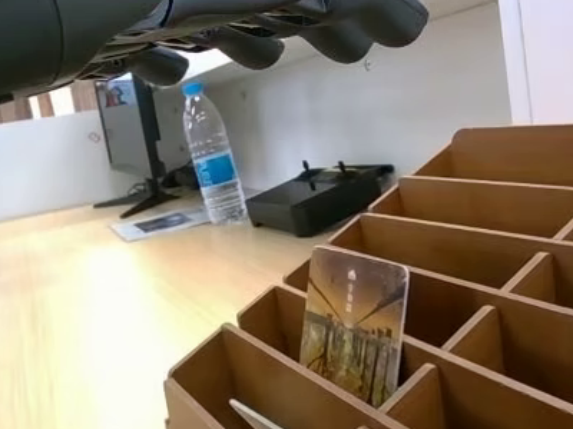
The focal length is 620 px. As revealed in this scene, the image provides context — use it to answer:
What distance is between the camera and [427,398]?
0.542 feet

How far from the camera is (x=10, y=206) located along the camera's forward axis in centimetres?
129.8

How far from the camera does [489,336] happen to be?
0.570 ft

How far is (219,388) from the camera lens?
23.5 centimetres

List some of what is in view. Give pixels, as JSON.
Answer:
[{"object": "black tray", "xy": [321, 195]}, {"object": "water bottle", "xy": [214, 152]}]

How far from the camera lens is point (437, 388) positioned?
167 mm

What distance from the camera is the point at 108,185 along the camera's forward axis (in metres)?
1.374

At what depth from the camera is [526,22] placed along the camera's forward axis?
378mm
